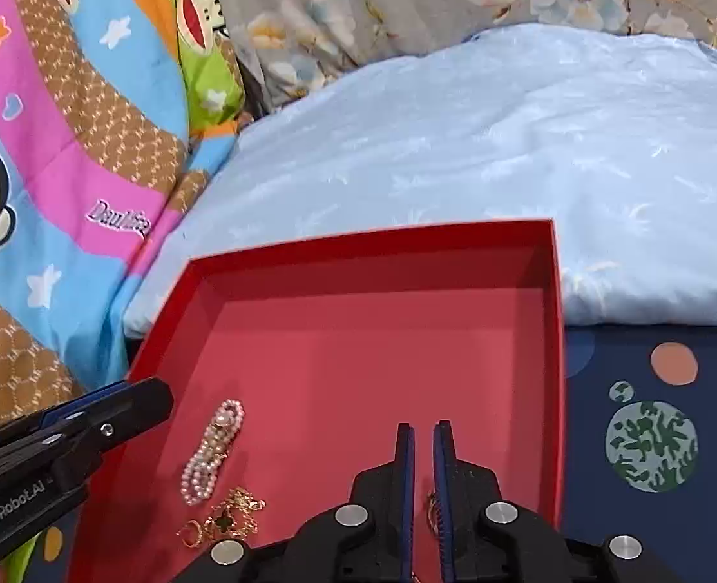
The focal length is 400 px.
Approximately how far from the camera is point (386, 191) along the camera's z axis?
0.36 metres

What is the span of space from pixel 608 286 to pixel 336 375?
0.530 ft

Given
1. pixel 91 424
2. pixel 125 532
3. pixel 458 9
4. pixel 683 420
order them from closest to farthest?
pixel 91 424 < pixel 683 420 < pixel 125 532 < pixel 458 9

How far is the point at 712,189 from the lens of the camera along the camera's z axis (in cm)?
22.5

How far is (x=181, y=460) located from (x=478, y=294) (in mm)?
212

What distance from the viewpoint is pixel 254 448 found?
209 millimetres

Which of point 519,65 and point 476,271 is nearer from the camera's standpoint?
point 476,271

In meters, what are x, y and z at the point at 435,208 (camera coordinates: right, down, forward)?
(0.059, -0.066, 0.306)

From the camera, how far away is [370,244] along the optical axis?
217 mm

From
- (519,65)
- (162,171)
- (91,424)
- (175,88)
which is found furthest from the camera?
(519,65)

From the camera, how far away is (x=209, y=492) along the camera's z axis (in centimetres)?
19.8

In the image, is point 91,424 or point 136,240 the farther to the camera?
point 136,240

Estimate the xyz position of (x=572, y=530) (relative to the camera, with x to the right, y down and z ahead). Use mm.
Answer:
(90, 103, 131)

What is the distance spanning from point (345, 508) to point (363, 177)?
0.36 meters

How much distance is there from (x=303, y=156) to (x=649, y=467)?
513 millimetres

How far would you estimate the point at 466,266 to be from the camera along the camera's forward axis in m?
0.21

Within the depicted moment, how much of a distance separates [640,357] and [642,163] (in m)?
0.21

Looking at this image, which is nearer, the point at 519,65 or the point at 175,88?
the point at 175,88

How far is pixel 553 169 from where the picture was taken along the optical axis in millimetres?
304

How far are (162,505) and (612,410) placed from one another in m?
0.27

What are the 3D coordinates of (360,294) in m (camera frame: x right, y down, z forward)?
(0.001, 0.002, 0.251)

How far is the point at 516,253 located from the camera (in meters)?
0.19

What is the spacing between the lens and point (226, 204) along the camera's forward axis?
1.519 ft
